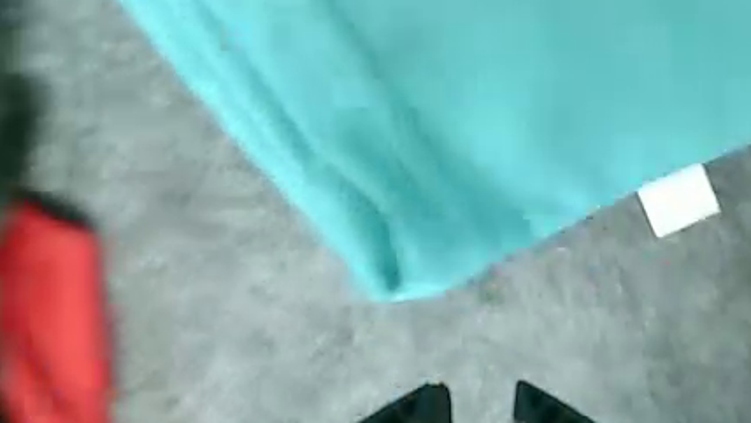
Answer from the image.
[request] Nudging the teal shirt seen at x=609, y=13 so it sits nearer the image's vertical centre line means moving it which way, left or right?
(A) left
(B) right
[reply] A
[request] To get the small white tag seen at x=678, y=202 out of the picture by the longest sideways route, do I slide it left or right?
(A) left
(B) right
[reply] A
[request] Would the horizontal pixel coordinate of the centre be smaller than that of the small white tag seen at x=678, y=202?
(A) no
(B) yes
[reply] B
